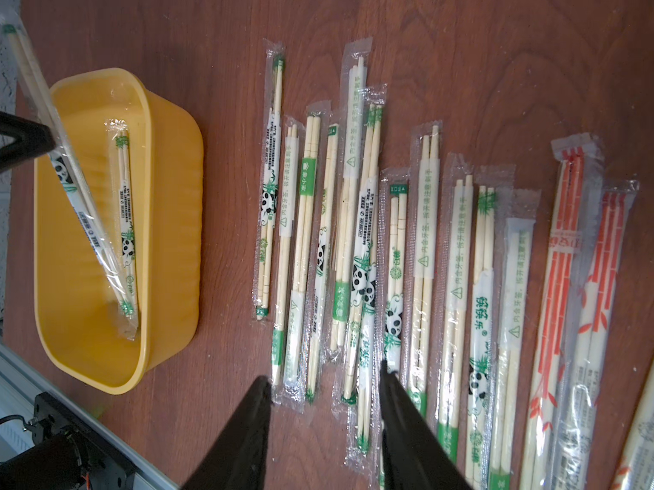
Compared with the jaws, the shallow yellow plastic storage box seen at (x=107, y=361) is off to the left.
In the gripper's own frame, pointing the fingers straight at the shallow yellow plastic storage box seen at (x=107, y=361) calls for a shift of 20.7 cm left and 13.0 cm down.
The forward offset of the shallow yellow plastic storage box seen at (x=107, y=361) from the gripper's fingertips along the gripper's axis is 12.3 cm.
